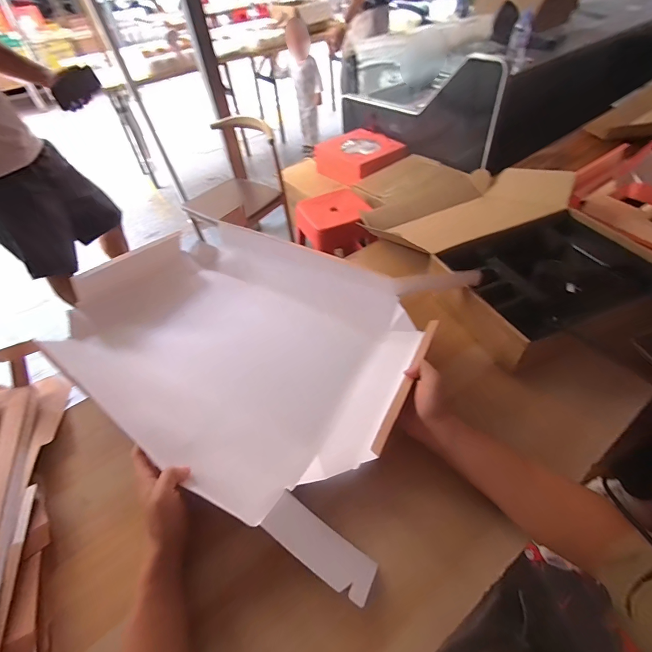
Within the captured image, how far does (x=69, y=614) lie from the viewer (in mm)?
421

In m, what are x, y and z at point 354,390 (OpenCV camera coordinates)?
(0.048, 0.107, 0.584)

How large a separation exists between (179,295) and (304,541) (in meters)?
0.57

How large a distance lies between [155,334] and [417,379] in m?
0.51

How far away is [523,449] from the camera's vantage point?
580 mm

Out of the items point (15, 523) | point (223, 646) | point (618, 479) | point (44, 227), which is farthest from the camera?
point (44, 227)

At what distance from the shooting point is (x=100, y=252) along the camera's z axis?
62.18 inches

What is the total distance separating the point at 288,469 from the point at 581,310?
1.897ft

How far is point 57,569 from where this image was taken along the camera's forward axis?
17.68 inches

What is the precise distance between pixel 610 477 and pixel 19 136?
81.07 inches

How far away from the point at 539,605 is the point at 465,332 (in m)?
0.42

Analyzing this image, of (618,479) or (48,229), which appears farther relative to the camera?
(48,229)

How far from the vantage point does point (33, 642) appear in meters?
0.39

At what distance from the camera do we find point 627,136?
101.4cm

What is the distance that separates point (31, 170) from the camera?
119.8 centimetres

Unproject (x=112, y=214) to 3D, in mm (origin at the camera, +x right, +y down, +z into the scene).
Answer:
(-973, -509, 1589)

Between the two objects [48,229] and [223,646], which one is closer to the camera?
[223,646]

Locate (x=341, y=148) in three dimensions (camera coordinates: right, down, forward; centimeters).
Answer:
(8.7, -102.6, 202.1)

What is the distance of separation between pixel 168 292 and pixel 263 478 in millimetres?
495

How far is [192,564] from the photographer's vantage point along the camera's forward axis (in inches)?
16.59

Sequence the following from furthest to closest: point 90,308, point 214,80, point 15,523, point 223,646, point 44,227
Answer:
point 214,80, point 44,227, point 90,308, point 15,523, point 223,646

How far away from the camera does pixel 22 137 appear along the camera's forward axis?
1166 millimetres

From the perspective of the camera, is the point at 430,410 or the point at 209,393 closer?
the point at 430,410
